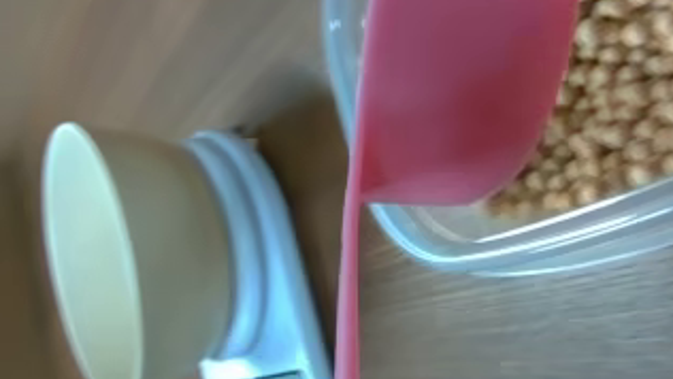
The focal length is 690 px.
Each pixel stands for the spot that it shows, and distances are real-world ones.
distance from point column 439, row 220 to point column 573, row 279 is roughly 71 mm
The depth of point column 514, row 262 is 177 mm.
The Euclidean distance from point column 546, row 218 to point column 514, row 262 measures 15 mm.
In this image, the depth of point column 439, row 220 is roughly 207 mm.
The range from the camera to point column 573, row 279 is 245 mm.
The actual distance between point column 620, row 201 and point column 69, row 145 is close to 348 mm.
Of point column 620, row 201 and point column 597, row 28, the lower depth value goes to point column 620, row 201.
For point column 546, row 218 versus point column 69, row 145, closer to the camera is point column 546, row 218.
